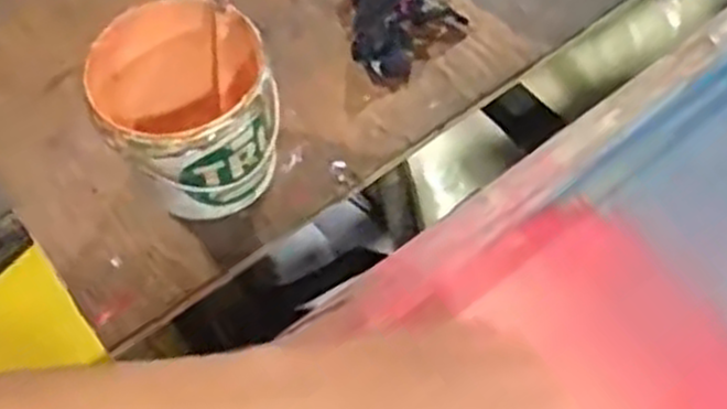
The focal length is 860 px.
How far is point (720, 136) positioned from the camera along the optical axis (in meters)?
0.704

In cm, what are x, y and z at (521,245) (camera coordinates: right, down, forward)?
(12.0, 3.1, 65.1)

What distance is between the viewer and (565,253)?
2.133 ft

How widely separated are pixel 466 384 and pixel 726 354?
0.895 ft

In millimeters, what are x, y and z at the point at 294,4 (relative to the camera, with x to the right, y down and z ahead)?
(-64, -186, 801)

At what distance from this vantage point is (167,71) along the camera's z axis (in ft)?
2.244

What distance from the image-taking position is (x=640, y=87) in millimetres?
681

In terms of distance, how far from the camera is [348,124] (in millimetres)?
719

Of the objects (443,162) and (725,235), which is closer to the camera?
(725,235)

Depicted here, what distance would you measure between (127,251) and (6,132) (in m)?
0.159

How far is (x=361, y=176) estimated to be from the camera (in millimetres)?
700

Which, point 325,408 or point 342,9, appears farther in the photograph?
point 342,9

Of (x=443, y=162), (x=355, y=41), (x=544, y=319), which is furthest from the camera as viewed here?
(x=443, y=162)

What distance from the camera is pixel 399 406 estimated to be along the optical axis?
41.7cm

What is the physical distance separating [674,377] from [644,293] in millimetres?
65

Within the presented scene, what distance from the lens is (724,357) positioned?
603mm

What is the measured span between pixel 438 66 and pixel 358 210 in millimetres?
628

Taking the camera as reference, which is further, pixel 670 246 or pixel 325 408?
pixel 670 246

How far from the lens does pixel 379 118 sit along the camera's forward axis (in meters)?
0.720

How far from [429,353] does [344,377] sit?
1.73 inches

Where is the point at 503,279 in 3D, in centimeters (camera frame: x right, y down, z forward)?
(10.3, 5.5, 63.3)

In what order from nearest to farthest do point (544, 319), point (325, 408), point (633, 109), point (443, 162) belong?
point (325, 408) → point (544, 319) → point (633, 109) → point (443, 162)

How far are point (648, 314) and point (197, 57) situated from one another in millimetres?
396
